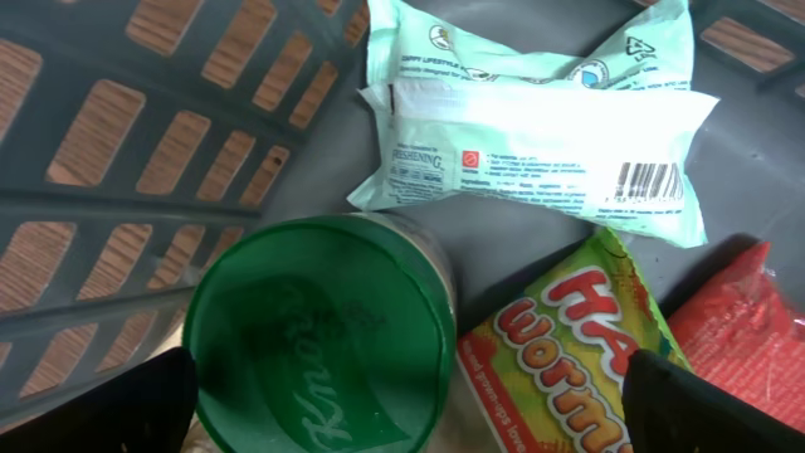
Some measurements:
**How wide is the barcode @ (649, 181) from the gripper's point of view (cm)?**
Roughly 1 centimetre.

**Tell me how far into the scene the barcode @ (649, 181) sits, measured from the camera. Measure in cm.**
About 12 centimetres.

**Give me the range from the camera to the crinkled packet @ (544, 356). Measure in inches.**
Approximately 5 inches.

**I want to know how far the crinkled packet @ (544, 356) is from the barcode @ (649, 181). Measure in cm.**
Estimated: 6 centimetres.

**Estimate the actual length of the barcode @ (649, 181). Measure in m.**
Estimated 0.02 metres.

